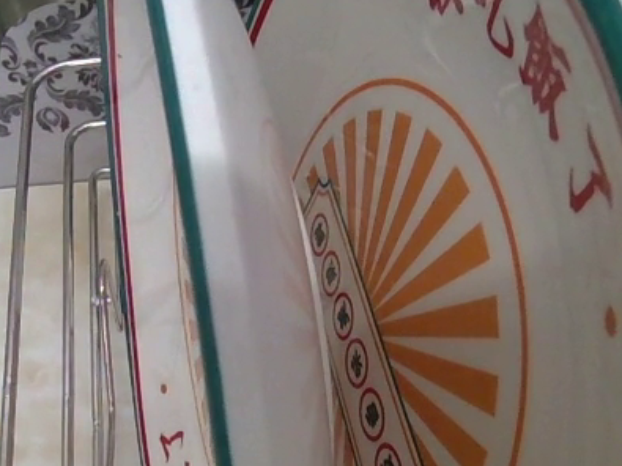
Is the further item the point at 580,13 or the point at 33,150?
the point at 33,150

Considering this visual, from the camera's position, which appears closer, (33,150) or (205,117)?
(205,117)

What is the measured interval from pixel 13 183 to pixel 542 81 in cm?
26.4

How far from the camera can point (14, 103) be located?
247mm

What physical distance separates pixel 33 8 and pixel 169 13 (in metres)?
0.182

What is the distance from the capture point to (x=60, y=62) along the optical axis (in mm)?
234

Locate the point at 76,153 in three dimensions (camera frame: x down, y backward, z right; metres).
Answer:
(-0.036, -0.276, -0.106)

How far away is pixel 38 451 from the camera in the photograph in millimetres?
230

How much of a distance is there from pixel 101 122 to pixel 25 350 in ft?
0.334

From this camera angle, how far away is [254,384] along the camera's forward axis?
0.177 feet

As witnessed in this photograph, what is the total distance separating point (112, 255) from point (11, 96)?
78mm

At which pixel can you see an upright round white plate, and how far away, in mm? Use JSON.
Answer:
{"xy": [227, 296], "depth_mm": 54}

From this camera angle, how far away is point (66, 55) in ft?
0.765

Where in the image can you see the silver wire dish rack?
(8, 296)

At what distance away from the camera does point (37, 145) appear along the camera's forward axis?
26.9 centimetres

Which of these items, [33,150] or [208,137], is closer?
[208,137]

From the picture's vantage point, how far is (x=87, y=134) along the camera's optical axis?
0.268 m

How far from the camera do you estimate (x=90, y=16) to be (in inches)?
8.72

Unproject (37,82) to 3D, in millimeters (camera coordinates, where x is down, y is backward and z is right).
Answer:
(-55, -225, -101)
